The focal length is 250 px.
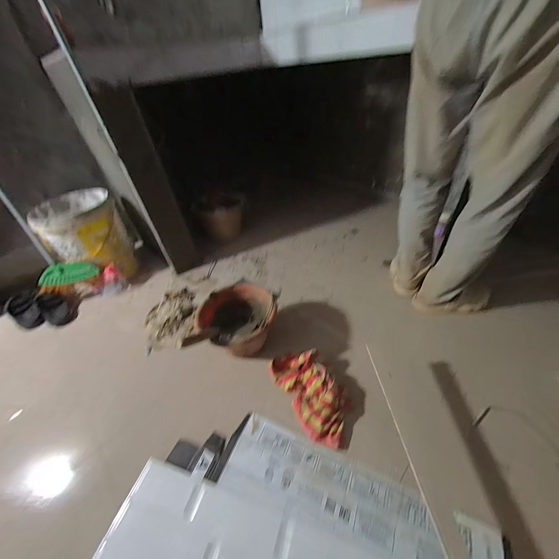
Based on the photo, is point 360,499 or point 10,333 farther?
point 10,333

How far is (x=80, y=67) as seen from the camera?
2.343ft

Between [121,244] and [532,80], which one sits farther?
[121,244]

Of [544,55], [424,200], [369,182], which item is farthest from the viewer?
[369,182]

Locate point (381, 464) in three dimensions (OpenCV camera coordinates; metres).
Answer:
(0.238, 0.432, 0.583)

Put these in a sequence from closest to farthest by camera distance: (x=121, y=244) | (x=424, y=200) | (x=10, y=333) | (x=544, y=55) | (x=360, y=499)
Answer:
(x=544, y=55), (x=360, y=499), (x=424, y=200), (x=10, y=333), (x=121, y=244)

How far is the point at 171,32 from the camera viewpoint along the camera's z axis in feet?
3.890

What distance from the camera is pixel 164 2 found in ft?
3.611

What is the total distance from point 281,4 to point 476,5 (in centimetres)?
137.2

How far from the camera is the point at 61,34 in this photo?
0.661 meters

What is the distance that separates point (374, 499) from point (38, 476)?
171.0 centimetres

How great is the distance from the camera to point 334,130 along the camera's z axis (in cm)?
135.7

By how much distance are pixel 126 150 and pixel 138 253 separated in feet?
1.602

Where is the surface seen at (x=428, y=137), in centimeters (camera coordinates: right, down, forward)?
(38.7, -37.0, 65.1)

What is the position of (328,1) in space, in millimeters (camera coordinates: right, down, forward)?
(249, -1409, 1268)

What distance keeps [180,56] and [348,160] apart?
1.014 metres

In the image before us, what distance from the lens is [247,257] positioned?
1.249 meters

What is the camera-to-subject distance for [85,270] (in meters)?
1.013

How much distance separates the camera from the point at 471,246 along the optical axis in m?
0.706

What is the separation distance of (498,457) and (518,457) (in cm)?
3.8

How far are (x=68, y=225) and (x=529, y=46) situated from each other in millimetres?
1319

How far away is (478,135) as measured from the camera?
1.957ft

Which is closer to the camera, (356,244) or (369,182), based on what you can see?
(356,244)
